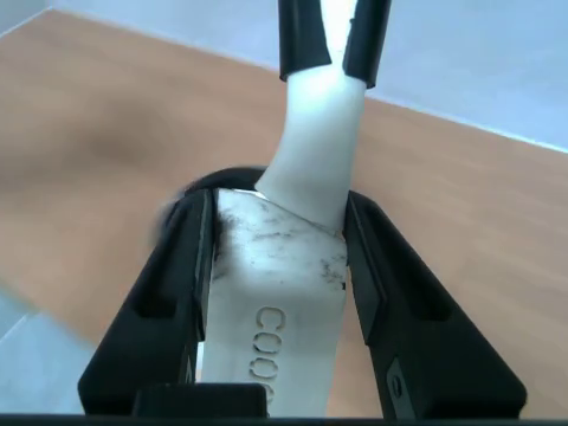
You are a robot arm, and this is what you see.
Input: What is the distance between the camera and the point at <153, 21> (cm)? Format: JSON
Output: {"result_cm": 83.0}
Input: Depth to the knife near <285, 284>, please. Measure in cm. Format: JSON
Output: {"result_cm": 12.5}
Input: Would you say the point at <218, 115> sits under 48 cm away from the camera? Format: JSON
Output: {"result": false}
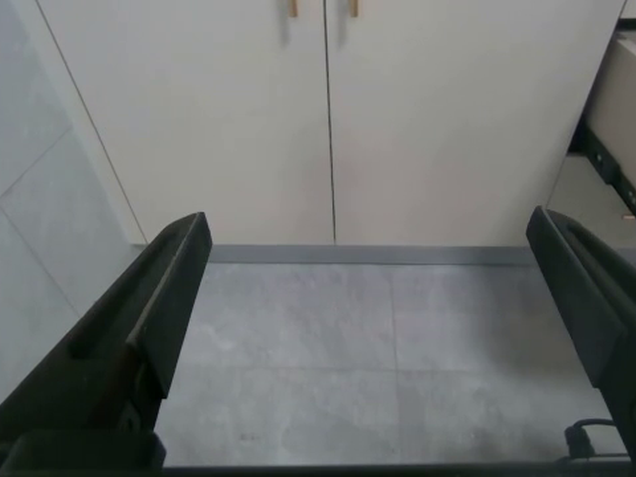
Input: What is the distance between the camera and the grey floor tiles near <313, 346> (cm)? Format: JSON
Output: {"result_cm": 85.2}
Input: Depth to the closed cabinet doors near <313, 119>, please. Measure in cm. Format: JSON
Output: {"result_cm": 70.0}
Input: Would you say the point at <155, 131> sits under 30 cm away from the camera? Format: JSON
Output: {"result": false}
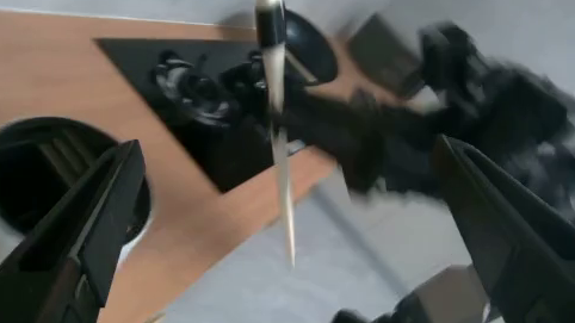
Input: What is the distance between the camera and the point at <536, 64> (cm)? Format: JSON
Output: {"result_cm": 174.2}
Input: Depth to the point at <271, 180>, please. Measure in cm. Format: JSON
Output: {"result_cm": 85.2}
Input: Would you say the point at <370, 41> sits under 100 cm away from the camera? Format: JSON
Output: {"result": false}
